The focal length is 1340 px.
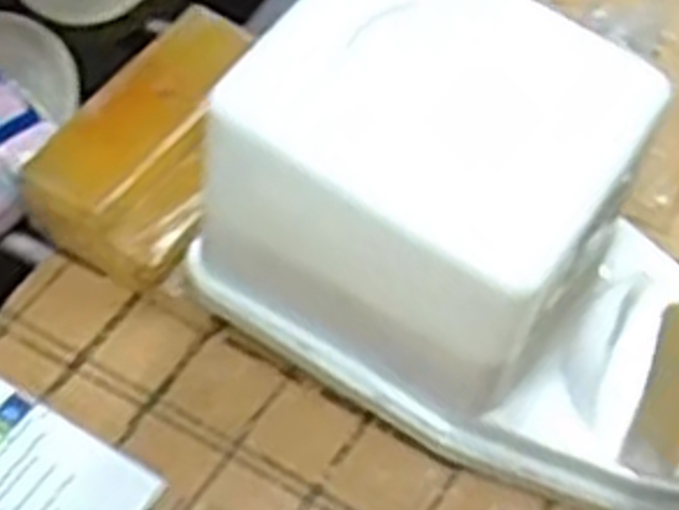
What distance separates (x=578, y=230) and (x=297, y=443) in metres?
0.126

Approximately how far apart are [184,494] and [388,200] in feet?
0.424

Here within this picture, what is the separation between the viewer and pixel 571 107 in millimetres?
383

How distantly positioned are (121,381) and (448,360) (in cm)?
11.9

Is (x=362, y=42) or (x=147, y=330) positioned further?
(x=147, y=330)

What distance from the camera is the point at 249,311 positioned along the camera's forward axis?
1.440 ft

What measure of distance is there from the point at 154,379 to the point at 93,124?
0.092 meters

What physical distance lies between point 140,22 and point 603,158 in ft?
0.953

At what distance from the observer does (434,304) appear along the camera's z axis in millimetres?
372

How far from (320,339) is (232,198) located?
60 millimetres

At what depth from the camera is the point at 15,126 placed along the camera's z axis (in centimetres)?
53.6

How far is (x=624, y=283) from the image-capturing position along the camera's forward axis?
1.386 ft

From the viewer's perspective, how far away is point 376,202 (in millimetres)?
355

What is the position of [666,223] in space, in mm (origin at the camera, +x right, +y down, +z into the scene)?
(119, -11, 483)

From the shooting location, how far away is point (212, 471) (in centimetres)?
43.0

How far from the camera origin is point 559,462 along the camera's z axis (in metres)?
0.407

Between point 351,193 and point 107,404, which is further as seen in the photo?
point 107,404

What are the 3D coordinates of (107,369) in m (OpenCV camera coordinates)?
(-0.077, 0.038, 0.451)

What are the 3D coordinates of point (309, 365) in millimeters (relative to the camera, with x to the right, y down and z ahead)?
(-10, 36, 438)

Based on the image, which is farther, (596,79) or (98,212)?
(98,212)

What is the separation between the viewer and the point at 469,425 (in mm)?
413
